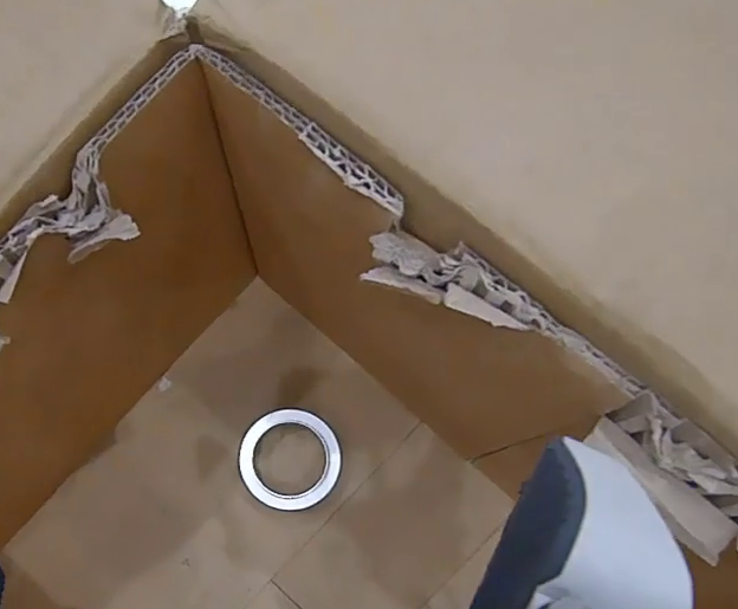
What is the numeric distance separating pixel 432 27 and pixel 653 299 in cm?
8.5

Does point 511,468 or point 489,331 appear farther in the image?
point 511,468

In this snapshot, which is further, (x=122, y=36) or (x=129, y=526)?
(x=129, y=526)

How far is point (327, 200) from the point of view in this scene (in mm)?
188

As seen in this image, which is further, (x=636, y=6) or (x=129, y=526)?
(x=129, y=526)

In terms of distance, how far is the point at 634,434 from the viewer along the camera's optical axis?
15.3 cm

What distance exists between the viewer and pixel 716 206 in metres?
0.143

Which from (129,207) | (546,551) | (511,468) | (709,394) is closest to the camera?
(546,551)

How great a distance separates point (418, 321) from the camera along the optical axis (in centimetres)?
20.7

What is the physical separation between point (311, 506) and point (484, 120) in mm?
198

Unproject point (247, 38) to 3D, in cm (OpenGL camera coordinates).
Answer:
(-3.4, 7.1, -16.8)

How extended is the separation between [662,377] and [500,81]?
3.15 inches

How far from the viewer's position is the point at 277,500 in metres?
0.267

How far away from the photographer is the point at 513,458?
0.238m

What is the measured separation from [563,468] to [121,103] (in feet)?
0.478

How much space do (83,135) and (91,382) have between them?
0.392 ft

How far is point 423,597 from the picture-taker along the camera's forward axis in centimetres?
26.6

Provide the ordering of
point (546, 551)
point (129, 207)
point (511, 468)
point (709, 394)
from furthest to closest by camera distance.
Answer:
point (511, 468)
point (129, 207)
point (709, 394)
point (546, 551)

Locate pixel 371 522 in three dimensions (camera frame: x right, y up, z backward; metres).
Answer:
(0.001, -0.111, -0.277)

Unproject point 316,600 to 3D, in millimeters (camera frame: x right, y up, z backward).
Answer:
(-25, -147, -263)

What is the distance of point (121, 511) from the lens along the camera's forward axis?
273 millimetres

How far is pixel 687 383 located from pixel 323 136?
0.110 meters

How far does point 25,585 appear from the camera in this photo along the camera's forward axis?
0.835 feet
